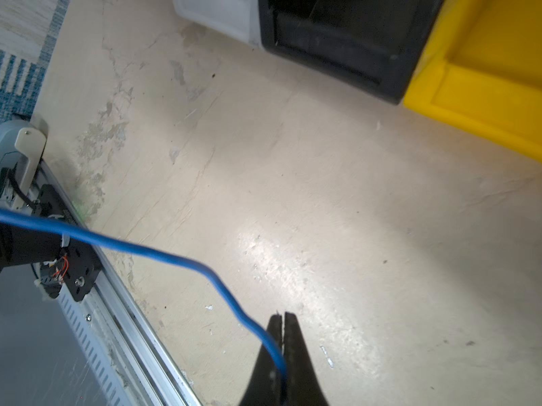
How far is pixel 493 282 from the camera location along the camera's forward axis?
0.142 meters

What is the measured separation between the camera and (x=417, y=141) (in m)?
0.163

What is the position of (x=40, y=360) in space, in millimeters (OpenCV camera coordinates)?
(-381, 245, 404)

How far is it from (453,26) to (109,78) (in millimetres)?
416

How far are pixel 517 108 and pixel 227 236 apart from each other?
0.747ft

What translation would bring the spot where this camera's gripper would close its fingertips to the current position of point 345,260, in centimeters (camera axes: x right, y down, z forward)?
(5.7, -0.6, 9.0)

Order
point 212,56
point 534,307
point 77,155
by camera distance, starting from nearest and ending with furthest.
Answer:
point 534,307 → point 212,56 → point 77,155

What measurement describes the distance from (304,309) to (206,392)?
0.484 ft

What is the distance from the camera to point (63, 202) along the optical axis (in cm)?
39.6

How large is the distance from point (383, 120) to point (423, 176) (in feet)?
0.163

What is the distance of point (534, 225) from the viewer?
0.436 ft

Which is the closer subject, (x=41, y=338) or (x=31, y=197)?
(x=41, y=338)

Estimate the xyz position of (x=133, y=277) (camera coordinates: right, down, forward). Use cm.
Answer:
(-17.6, 9.0, 30.7)

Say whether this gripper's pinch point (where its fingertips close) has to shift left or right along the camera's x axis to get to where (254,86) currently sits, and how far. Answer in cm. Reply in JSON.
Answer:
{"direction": "left", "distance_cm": 2.0}

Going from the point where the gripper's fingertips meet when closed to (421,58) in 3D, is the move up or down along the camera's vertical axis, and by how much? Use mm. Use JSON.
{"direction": "up", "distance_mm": 124}

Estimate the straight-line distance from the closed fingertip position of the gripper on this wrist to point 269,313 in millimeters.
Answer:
130

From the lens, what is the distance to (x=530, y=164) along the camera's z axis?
134mm

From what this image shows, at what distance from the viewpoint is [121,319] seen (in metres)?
0.317

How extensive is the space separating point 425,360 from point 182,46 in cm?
37.6

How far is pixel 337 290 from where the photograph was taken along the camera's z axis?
0.614 feet

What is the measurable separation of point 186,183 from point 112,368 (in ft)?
0.849

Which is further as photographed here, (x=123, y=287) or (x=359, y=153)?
(x=123, y=287)

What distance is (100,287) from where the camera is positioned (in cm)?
34.2

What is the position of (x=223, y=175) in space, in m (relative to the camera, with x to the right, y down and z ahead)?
(-0.050, -0.027, 0.245)

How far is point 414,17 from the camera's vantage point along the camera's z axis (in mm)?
113

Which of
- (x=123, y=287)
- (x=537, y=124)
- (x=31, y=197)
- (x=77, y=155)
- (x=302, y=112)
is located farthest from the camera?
(x=31, y=197)

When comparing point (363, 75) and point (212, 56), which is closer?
point (363, 75)
